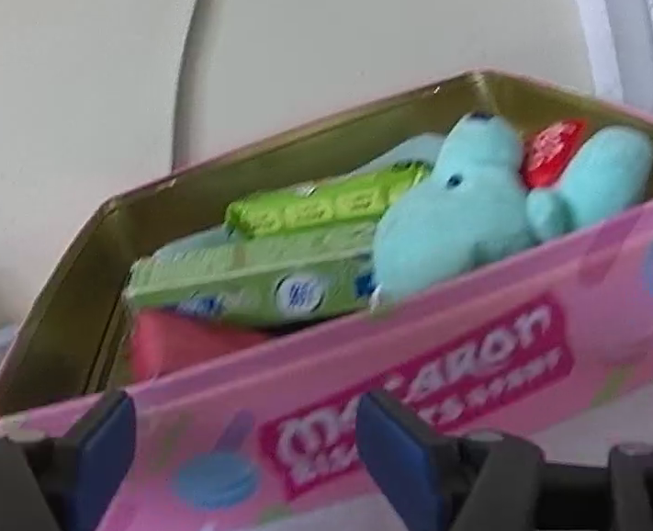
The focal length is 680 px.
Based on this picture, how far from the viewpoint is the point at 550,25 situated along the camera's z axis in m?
0.53

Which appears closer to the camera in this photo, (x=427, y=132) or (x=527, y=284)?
(x=527, y=284)

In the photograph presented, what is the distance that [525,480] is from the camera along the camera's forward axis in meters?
0.08

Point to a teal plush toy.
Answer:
[478,203]

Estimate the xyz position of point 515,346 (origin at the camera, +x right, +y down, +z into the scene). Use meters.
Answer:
(0.061, 0.026, 0.214)

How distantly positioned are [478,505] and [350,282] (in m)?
0.24

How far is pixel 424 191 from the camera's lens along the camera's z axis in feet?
0.84

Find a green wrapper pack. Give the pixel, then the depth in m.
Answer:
(321, 203), 0.343 m

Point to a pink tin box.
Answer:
(422, 396)

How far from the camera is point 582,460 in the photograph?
21.0 centimetres

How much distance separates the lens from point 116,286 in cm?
43.2

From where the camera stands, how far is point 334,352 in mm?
205

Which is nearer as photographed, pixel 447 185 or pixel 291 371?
pixel 291 371

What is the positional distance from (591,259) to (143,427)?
0.15 meters

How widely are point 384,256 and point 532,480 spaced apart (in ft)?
0.56

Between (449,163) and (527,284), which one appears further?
(449,163)

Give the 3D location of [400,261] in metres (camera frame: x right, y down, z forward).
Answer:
(0.026, -0.001, 0.242)

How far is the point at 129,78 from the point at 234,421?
0.33 metres

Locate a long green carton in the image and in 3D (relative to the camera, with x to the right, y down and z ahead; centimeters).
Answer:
[248, 281], at (-3.5, 0.7, 30.6)

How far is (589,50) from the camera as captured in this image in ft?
1.76

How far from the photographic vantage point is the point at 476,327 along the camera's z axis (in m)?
0.21
